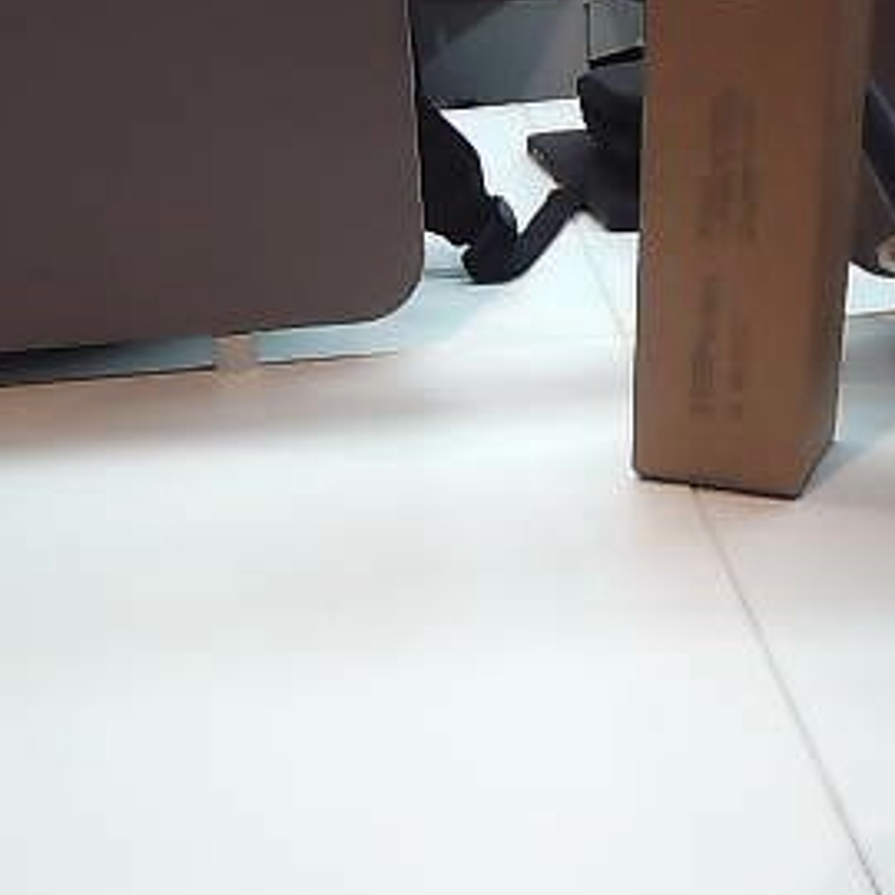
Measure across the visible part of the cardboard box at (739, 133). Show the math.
Real size ≈ 7.6 cm
Edge pixels: (646, 131), (858, 136)
Size in pixels = √((858 − 646)² + (136 − 131)²) = 212 px
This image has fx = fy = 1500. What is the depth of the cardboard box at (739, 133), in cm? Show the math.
Distance = focal length × real size / size in pixels = 1500 × 7.6 / 212 = 53.8 cm
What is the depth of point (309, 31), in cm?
68.9
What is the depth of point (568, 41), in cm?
346.8
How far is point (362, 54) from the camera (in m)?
0.695
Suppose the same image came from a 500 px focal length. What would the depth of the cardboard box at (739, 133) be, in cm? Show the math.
Distance = focal length × real size / size in pixels = 500 × 7.6 / 212 = 17.9 cm
